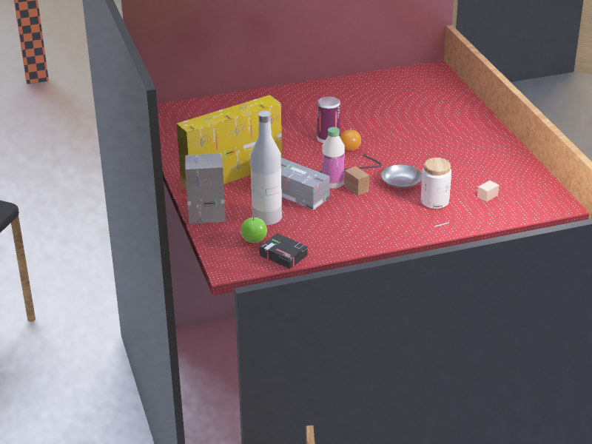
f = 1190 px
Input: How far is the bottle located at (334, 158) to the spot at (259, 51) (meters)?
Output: 0.62
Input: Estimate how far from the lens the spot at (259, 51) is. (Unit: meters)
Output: 3.60
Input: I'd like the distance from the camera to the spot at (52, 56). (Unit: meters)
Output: 5.83
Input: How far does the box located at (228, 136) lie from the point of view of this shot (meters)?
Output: 3.14
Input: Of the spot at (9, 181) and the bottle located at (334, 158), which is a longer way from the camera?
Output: spot at (9, 181)
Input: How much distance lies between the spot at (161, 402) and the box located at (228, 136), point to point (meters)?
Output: 0.74
